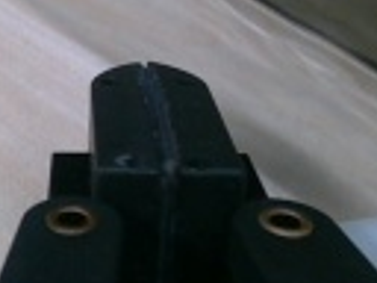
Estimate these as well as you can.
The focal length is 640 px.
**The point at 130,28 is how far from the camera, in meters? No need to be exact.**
~0.15 meters

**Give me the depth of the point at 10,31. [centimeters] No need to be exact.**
~15 centimeters

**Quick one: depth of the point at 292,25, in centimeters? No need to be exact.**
~15 centimeters

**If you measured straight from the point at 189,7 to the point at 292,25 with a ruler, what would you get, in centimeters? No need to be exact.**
~2 centimeters

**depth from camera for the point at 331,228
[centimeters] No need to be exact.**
~7 centimeters

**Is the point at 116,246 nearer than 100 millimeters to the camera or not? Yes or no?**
Yes

